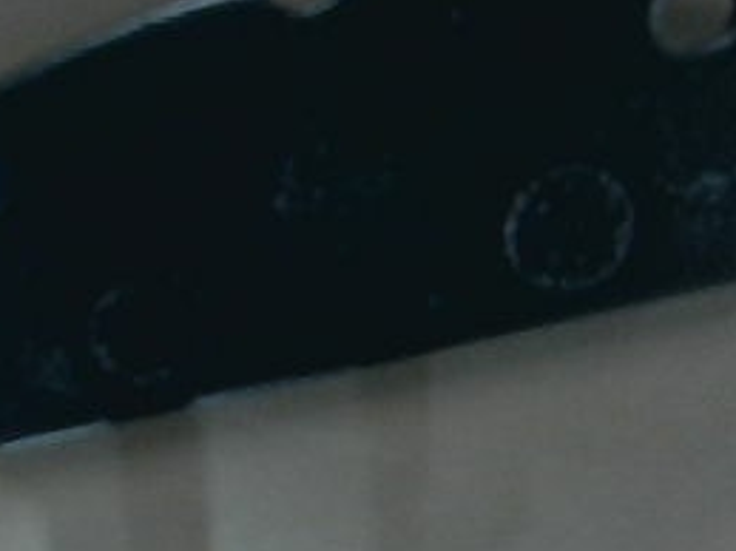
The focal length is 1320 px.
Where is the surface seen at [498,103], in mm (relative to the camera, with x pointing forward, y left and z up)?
(136, -13, 17)

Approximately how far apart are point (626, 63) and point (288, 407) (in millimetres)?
52

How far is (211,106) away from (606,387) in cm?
6.0

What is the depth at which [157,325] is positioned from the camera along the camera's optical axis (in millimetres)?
136

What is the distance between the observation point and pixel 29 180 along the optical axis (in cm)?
13.0

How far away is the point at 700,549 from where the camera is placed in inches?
6.61

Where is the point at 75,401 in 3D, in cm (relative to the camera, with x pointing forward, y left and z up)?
(13.7, 3.1, -1.3)

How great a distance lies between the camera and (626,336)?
0.517 feet

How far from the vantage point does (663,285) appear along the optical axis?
145 mm

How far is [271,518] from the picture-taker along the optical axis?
15.6cm

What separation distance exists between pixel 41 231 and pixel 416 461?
0.05 meters

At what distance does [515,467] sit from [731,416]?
2.6 cm

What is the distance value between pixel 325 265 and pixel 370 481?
33 mm

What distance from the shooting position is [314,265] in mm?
137

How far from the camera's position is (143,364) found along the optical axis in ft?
0.45

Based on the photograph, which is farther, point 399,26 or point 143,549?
point 143,549

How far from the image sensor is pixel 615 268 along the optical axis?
5.63 inches

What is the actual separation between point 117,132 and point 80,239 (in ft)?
0.04

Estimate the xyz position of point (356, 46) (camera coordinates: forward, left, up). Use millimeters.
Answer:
(132, 1, 22)
